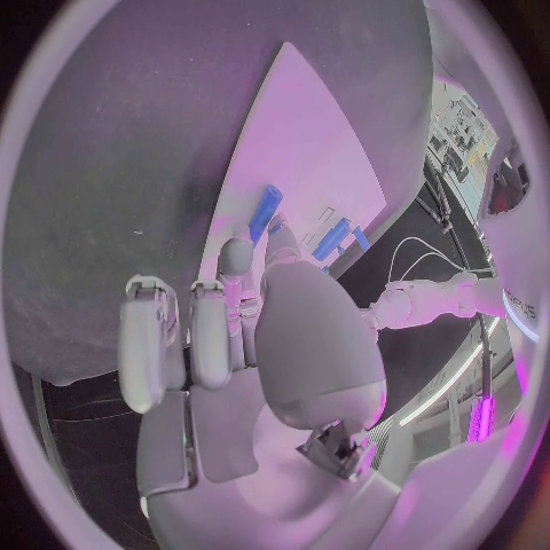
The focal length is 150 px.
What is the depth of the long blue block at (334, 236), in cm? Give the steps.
Real size ≈ 6.3 cm
Edges: (315, 258), (348, 222)
Size in the image = √((348 - 315)² + (258 - 222)²) = 49 px
Depth = focal length · real size / size in the image = 150 · 6.3 / 49 = 19.3 cm
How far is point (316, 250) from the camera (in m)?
0.218
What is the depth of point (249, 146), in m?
0.083
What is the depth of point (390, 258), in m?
0.621
